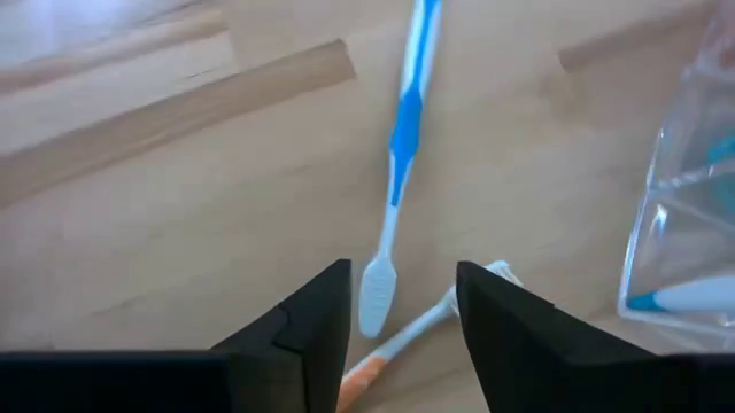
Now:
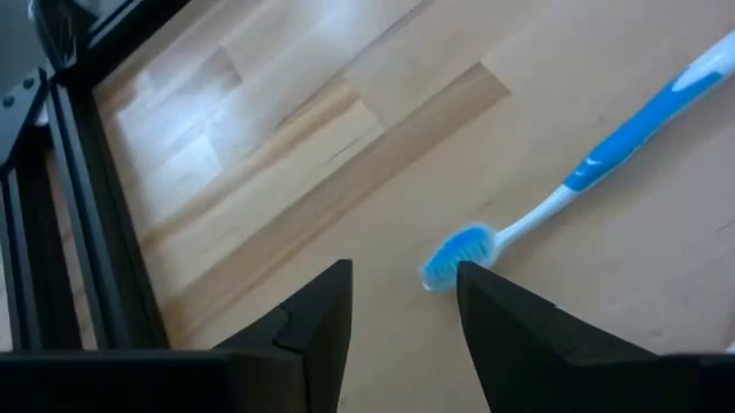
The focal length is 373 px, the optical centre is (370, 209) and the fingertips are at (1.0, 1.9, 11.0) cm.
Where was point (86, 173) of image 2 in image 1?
out of view
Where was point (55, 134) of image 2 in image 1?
out of view
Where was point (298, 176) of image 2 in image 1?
[145, 84]
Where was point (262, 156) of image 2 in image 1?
[110, 50]
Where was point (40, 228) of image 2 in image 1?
out of view
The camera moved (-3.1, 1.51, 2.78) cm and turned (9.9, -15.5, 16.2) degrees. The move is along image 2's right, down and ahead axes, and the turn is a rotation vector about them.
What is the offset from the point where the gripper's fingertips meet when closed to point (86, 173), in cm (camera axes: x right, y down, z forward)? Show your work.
Match in image 1: out of view, so can't triangulate
Depth ~ 21.5 cm
Right of the camera ~ -16.6 cm
Down from the camera ~ -2.1 cm
From the fingertips = (right, down, depth) - fingertips = (-16.6, -2.1, 21.5) - (1.0, 1.9, 11.0) = (-17.6, -4.0, 10.5) cm
Between the fingers? no
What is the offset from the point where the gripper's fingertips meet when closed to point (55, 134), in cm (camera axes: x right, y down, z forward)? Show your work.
Match in image 1: out of view, so can't triangulate
Depth ~ 23.4 cm
Right of the camera ~ -20.1 cm
Down from the camera ~ -4.8 cm
From the fingertips = (right, down, depth) - fingertips = (-20.1, -4.8, 23.4) - (1.0, 1.9, 11.0) = (-21.1, -6.7, 12.4) cm
Between the fingers? no
